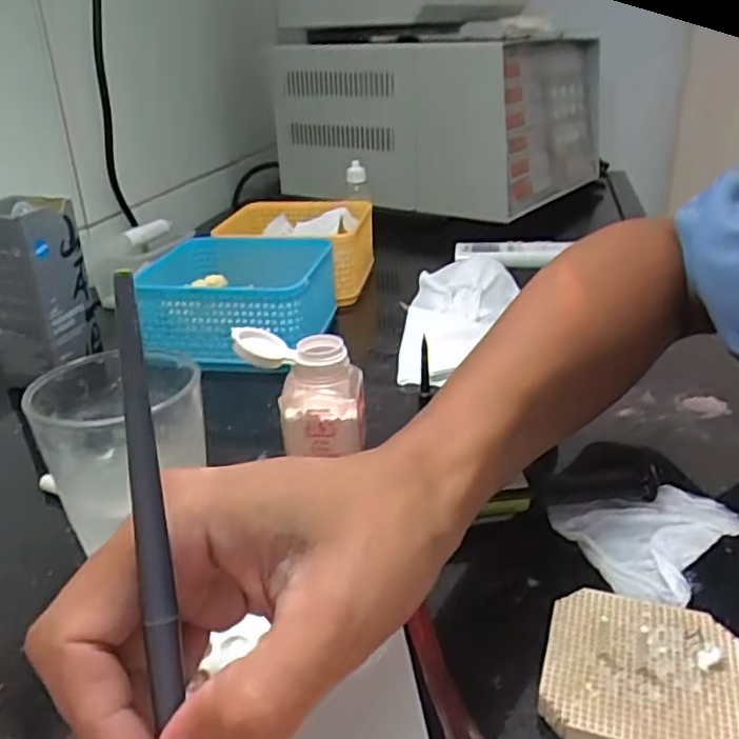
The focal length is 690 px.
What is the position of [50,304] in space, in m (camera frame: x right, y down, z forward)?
(-0.227, -0.046, 0.493)

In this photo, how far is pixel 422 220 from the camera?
34.80 inches

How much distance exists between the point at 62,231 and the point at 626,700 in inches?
17.83

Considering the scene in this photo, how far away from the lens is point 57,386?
0.969 ft

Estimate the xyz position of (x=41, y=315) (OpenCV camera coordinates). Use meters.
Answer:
(-0.233, -0.038, 0.492)

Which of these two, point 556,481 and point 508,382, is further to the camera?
point 556,481

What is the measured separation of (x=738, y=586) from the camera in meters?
0.29

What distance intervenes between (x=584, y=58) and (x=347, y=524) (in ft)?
3.17

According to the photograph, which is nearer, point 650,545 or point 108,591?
point 108,591

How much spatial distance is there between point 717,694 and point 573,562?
8.4 centimetres

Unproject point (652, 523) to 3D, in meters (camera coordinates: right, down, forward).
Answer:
(0.134, 0.073, 0.330)

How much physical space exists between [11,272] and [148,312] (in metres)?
0.10

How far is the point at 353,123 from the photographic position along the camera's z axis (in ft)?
2.89

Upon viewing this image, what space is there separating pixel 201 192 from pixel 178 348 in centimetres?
55.5

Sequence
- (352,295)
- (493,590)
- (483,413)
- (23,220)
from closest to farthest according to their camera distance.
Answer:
1. (483,413)
2. (493,590)
3. (23,220)
4. (352,295)

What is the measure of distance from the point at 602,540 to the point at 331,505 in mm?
180

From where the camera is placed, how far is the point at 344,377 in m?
0.37

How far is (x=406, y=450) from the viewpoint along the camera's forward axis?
0.737 ft

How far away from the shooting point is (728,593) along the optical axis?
290 millimetres

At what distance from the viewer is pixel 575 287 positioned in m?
0.32

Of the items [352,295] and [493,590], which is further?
[352,295]

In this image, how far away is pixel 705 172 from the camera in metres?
1.30

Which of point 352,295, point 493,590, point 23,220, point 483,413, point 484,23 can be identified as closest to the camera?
point 483,413
